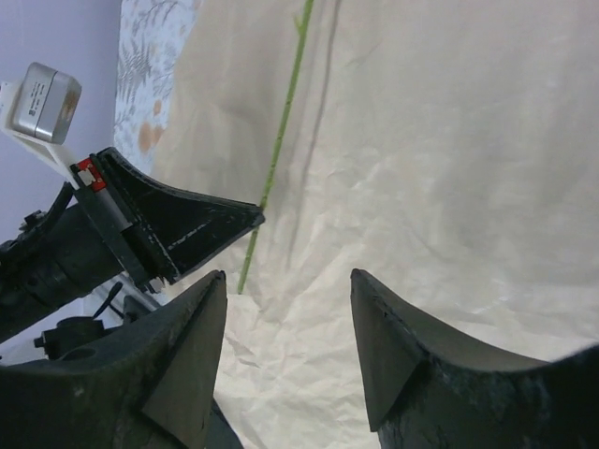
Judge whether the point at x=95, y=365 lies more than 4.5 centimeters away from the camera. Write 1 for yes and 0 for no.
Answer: 1
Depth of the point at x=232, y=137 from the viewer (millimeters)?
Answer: Around 424 millimeters.
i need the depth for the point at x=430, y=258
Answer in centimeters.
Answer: Around 28.1 centimeters.
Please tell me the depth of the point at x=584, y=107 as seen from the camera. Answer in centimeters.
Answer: Around 21.4 centimeters.
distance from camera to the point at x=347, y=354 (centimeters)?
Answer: Around 33.4 centimeters.
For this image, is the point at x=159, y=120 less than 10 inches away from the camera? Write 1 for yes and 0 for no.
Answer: 0
